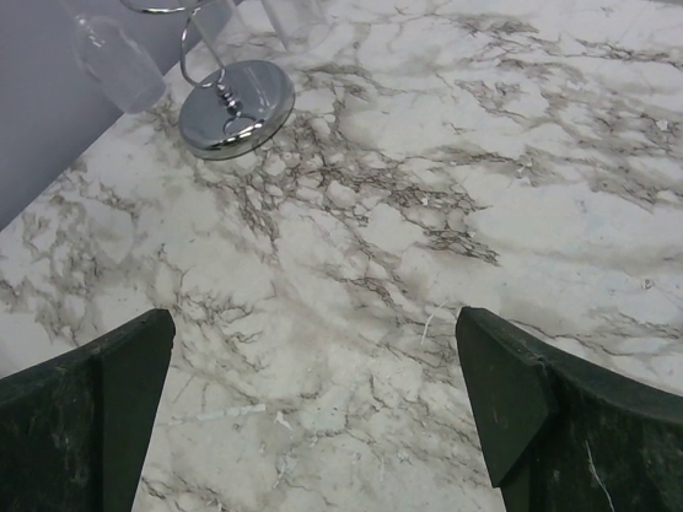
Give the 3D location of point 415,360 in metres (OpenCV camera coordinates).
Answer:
(0.056, 0.079, 0.366)

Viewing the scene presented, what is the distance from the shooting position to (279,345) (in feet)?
1.34

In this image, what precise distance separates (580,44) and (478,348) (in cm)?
45.9

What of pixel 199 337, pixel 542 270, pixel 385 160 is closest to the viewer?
pixel 542 270

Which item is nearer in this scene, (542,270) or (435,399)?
(435,399)

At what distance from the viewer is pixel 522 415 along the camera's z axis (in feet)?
0.33

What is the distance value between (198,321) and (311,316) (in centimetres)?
11.2

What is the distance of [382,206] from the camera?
447 mm

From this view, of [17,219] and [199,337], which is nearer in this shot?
[199,337]

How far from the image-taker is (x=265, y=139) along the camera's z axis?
54.1 cm

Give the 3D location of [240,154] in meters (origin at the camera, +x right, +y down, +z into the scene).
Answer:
(-0.114, -0.114, 0.541)

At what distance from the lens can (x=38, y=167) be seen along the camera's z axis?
65.0cm

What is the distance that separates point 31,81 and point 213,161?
0.898ft

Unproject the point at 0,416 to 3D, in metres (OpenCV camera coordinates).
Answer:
(-0.052, 0.024, 0.072)

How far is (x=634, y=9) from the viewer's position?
47.5 cm

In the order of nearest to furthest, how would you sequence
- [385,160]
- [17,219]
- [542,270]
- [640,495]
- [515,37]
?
1. [640,495]
2. [542,270]
3. [385,160]
4. [515,37]
5. [17,219]

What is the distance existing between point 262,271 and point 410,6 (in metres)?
0.38

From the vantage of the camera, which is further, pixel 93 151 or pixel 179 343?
pixel 93 151

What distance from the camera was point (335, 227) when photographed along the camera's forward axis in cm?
45.1

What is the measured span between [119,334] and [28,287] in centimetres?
52.3

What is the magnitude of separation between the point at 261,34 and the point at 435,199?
38.6cm

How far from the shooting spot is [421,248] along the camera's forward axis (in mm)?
412

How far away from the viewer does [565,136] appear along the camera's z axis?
425 mm
